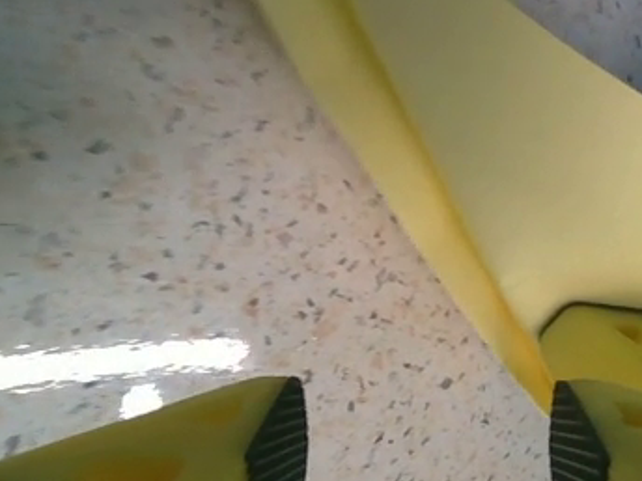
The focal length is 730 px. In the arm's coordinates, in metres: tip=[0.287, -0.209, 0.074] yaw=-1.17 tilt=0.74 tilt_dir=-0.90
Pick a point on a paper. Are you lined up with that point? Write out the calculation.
Paper: pixel (540, 181)
Where the gripper would land if lowered straight down: (212, 255)
Offset right in the image ≈ 0.051 m
Offset up in the image ≈ 0.013 m
Image right, in the arm's axes = (cos(yaw), sin(yaw)) = (cos(-1.17), sin(-1.17)) = (0.390, -0.921)
Image up, in the arm's axes = (-sin(yaw), cos(yaw)) = (0.921, 0.390)
Move = offset right · image right + offset up · image up = 0.051 · (0.390, -0.921) + 0.013 · (0.921, 0.390) = (0.032, -0.042) m
Target = tip + move = (0.287, -0.209) + (0.032, -0.042) = (0.319, -0.251) m
Distance to move = √(0.032² + (-0.042)²) = 0.053 m
Lined up (within 0.02 m)? 0.053 ≥ 0.02, so no
